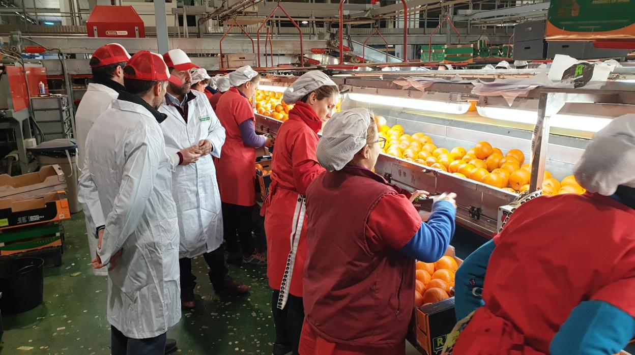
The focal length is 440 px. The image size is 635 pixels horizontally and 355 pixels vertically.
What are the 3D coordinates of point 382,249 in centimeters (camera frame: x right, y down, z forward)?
(28, 31, 187)

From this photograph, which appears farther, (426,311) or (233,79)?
(233,79)

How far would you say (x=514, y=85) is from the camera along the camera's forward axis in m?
2.19

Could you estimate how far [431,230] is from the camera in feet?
6.20

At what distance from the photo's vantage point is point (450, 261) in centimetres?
260

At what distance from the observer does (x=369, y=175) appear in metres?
1.93

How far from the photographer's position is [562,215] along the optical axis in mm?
1264

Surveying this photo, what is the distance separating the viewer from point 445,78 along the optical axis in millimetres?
3094

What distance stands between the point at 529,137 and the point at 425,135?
3.53ft

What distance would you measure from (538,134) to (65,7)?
21769mm

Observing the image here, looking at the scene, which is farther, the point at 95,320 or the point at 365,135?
the point at 95,320

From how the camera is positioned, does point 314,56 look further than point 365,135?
Yes

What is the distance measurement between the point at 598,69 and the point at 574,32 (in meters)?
0.20

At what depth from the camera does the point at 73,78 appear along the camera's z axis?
39.8 ft

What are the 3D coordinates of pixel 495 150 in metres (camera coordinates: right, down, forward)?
(1.32, -0.20, 3.22)

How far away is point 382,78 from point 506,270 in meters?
2.58

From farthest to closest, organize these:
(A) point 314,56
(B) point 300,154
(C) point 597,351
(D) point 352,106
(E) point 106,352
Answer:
(A) point 314,56, (D) point 352,106, (E) point 106,352, (B) point 300,154, (C) point 597,351

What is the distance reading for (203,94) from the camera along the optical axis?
13.4 ft

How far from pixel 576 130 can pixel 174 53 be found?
3.31m

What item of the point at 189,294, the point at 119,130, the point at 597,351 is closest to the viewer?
the point at 597,351

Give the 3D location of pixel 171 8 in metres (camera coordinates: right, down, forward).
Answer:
(-5.13, -5.94, 15.27)

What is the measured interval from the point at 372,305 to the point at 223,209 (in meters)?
3.35

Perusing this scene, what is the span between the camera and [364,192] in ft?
5.98
